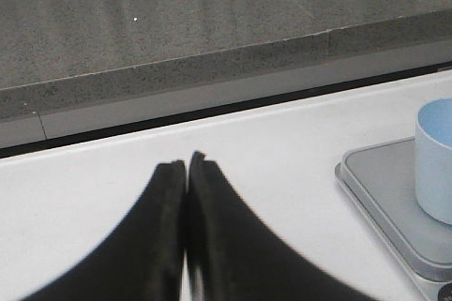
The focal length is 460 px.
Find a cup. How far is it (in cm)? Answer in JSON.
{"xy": [450, 124], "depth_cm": 37.8}
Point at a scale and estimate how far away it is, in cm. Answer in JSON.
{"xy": [440, 255], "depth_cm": 35.0}
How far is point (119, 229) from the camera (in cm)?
8.5
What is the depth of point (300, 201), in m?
0.46
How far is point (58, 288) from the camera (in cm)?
6.5
